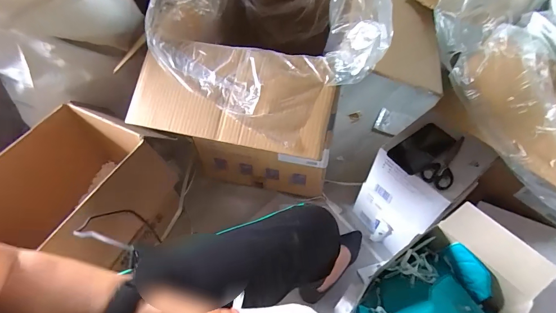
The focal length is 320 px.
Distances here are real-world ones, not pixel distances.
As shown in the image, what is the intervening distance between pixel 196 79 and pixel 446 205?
0.583m

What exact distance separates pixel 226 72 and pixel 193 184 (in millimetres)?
556

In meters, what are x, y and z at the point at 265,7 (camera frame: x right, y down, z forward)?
(-0.039, -0.458, 0.976)

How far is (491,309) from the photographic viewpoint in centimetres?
66.6

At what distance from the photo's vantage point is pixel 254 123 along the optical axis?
0.580 meters

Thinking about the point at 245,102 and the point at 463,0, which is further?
the point at 463,0

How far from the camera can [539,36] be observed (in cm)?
64.2

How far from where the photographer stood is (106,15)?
74.3 cm

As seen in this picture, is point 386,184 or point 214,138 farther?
point 386,184

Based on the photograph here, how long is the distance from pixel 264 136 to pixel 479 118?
44.5cm

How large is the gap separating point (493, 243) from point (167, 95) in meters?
0.687

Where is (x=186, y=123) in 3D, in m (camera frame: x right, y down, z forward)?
(-0.174, -0.063, 0.606)

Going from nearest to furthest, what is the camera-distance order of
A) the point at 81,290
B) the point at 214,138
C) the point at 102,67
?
1. the point at 81,290
2. the point at 214,138
3. the point at 102,67

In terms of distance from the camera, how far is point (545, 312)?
678 mm

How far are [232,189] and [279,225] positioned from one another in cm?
60.5

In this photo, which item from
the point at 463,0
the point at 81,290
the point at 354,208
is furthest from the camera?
the point at 354,208

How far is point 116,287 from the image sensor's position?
0.292m

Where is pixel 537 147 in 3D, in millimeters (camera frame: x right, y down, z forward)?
(498, -18, 610)

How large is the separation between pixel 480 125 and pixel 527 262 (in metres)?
0.269

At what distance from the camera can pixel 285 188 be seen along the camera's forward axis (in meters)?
1.037

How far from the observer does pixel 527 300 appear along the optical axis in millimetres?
563

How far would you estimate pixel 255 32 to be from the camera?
1011mm

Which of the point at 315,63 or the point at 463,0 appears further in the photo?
the point at 463,0
